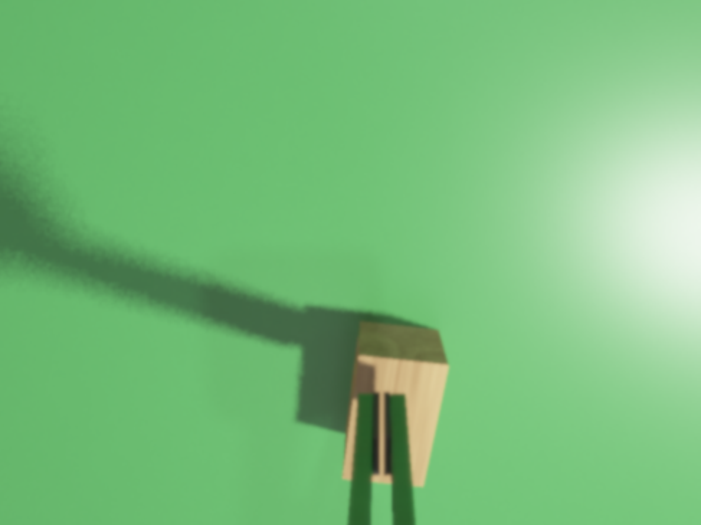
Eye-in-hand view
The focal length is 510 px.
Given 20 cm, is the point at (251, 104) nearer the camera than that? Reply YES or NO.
YES
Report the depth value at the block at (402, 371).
11.4 cm
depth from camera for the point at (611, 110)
11.0 cm
